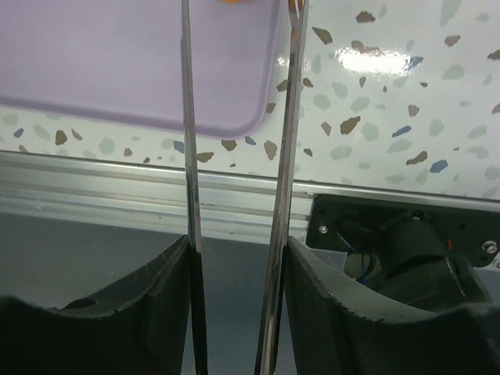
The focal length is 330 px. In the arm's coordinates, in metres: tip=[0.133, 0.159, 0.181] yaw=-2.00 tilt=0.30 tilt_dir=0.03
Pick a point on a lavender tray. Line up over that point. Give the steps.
Lavender tray: at (86, 58)
Going straight down, the gripper lands at: (266, 114)
Error right in the picture ≈ -0.158 m
Error up in the picture ≈ 0.044 m
Picture right, in the arm's axes = (cos(yaw), sin(yaw)) = (cos(-2.00), sin(-2.00)) = (-0.416, -0.909)
Picture up, in the arm's axes = (-sin(yaw), cos(yaw)) = (0.909, -0.416)
Move = error right · picture right + error up · picture up = -0.158 · (-0.416, -0.909) + 0.044 · (0.909, -0.416) = (0.106, 0.125) m
Goal = tip + move = (0.133, 0.159) + (0.106, 0.125) = (0.239, 0.284) m
Distance to move = √(0.106² + 0.125²) = 0.164 m
Lined up already (within 0.02 m)? 0.164 ≥ 0.02, so no
